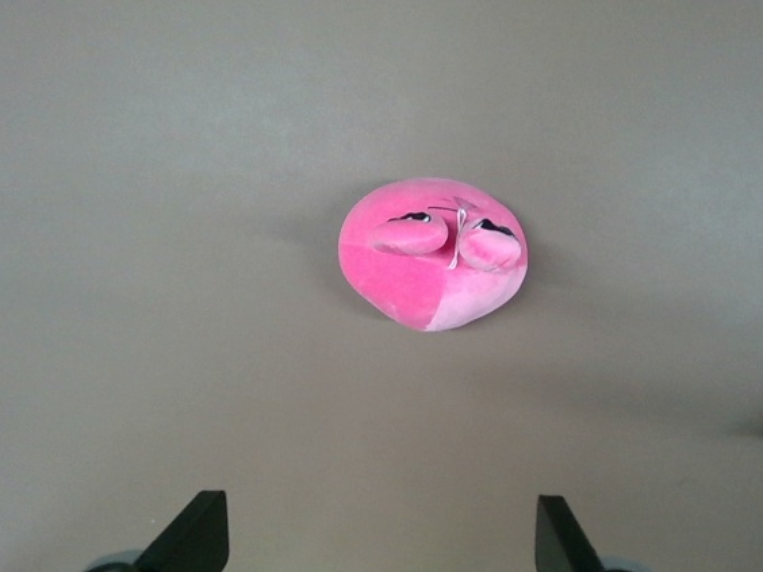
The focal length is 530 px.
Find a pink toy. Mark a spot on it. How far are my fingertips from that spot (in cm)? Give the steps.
Where the fingertips would meet: pixel (382, 528), depth ≈ 16.4 cm
Pink toy: pixel (433, 253), depth ≈ 44.4 cm
Ahead = object depth − fingertip depth = 44.4 − 16.4 = 28.0 cm
Right of the fingertips ≈ 2.6 cm
Down from the fingertips ≈ -12.7 cm
Distance = √(ahead² + right² + down²) = √(28.0² + 2.6² + (-12.7)²) = 30.9 cm
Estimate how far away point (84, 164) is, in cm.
60.1
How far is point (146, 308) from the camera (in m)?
0.633
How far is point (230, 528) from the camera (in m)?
0.688
